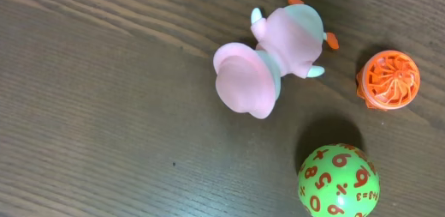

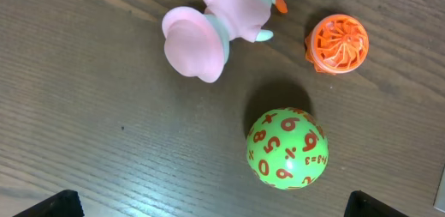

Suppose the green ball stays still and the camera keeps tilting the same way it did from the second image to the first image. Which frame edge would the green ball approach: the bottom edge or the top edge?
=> The bottom edge
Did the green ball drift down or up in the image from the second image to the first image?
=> Down
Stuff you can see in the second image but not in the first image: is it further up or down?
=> Down
